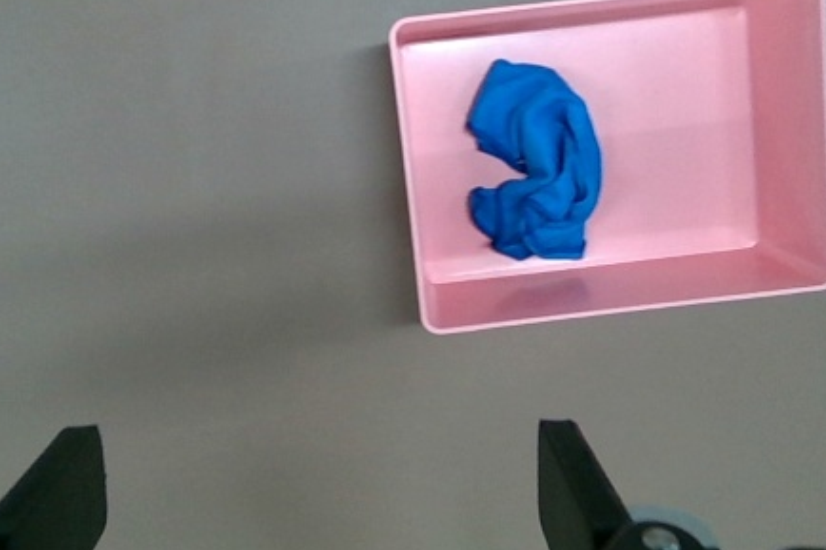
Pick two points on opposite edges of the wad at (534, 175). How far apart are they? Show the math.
Physical size ≈ 16.1 cm
Edge pixels: (534, 65), (534, 255)
Size in pixels = 255 − 65 = 190 px
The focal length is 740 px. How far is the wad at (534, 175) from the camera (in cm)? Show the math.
Depth = focal length × physical size / size in pixels = 740 × 16.1 / 190 = 62.7 cm
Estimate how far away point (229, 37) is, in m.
0.635
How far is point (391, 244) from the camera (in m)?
0.657
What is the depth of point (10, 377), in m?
0.678
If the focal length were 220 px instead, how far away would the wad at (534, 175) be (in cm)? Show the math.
Depth = focal length × physical size / size in pixels = 220 × 16.1 / 190 = 18.6 cm
